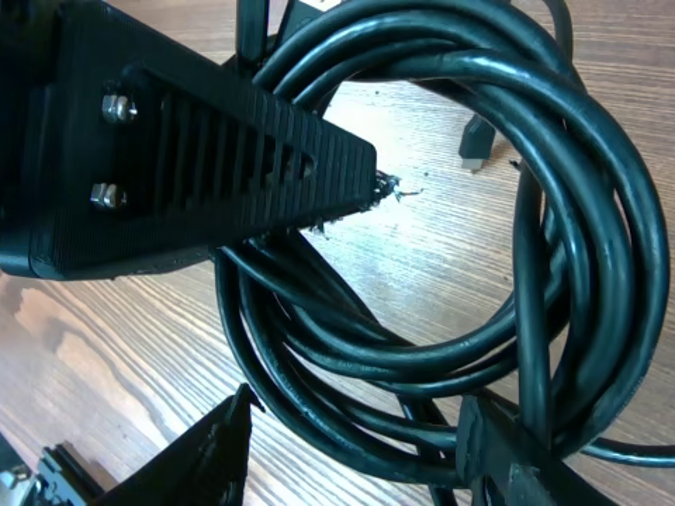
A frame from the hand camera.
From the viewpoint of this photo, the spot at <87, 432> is 52.6 cm away.
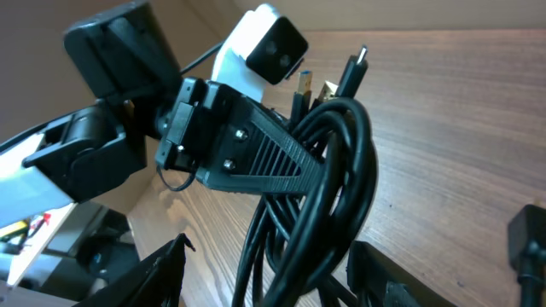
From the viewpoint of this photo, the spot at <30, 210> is 24.0 cm away.
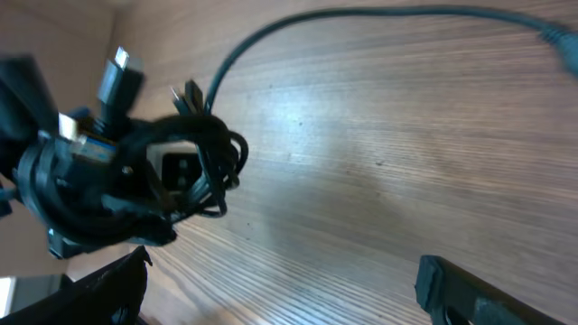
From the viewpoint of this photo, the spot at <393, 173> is 32.3 cm away.
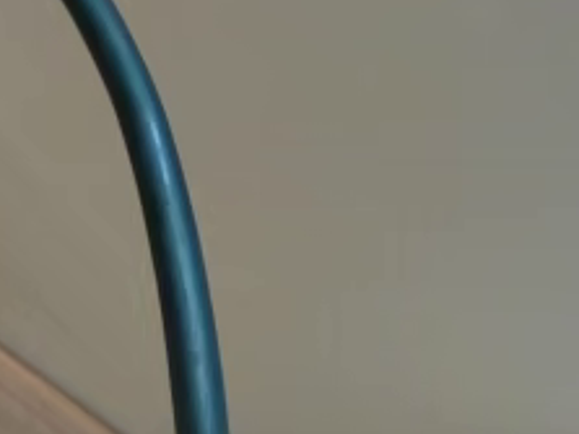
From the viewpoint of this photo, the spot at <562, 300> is 60.3 cm away.
